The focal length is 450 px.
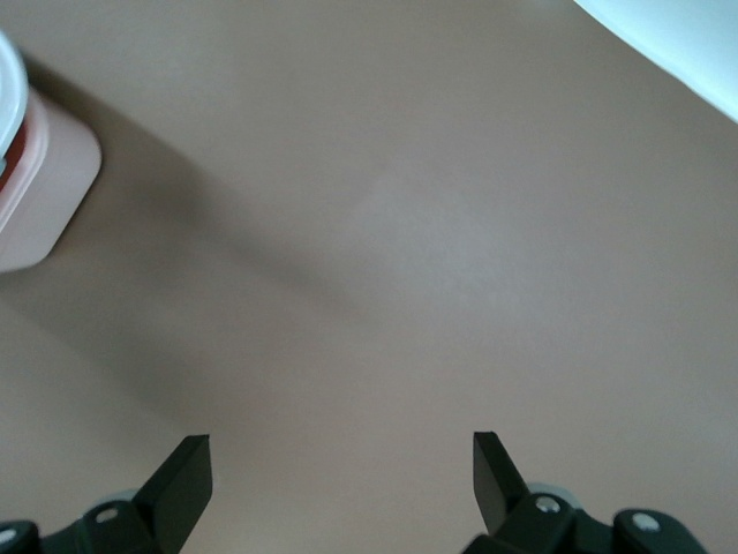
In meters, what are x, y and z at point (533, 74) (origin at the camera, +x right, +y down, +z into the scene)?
(0.189, -0.239, 0.519)

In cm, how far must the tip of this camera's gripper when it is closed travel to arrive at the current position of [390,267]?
38.7

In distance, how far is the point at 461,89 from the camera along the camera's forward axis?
0.52 metres

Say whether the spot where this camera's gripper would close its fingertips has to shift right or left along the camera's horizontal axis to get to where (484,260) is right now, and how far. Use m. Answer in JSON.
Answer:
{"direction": "right", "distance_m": 0.148}

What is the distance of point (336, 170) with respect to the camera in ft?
1.75

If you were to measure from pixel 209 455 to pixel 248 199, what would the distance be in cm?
42.2

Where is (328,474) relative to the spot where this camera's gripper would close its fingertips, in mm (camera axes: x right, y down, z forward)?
(-45, 191, 404)

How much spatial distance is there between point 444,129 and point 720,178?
0.33m

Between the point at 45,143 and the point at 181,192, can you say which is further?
the point at 181,192

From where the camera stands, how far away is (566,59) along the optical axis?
0.52m

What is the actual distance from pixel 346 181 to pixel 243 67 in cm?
18.0

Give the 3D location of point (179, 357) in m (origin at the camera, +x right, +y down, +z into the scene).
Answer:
(-0.241, 0.098, 0.556)

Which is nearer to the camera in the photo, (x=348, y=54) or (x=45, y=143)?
(x=45, y=143)

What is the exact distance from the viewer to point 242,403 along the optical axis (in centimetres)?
56.1

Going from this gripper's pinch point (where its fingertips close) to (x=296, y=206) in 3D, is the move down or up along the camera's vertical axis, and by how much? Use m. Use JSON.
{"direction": "up", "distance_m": 0.147}

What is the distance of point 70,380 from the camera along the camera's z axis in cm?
56.0

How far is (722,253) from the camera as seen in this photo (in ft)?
1.75

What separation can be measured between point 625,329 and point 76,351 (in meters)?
0.69

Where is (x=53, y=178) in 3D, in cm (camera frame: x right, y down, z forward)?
(-31.6, -10.0, 43.8)

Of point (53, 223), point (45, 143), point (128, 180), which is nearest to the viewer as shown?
point (45, 143)

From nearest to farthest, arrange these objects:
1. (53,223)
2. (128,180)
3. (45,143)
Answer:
(45,143)
(53,223)
(128,180)

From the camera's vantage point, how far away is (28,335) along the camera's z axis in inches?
21.86

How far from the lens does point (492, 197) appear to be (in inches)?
20.99

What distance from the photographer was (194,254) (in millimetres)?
544

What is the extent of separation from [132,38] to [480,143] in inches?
16.87

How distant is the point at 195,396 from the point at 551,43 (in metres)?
0.61
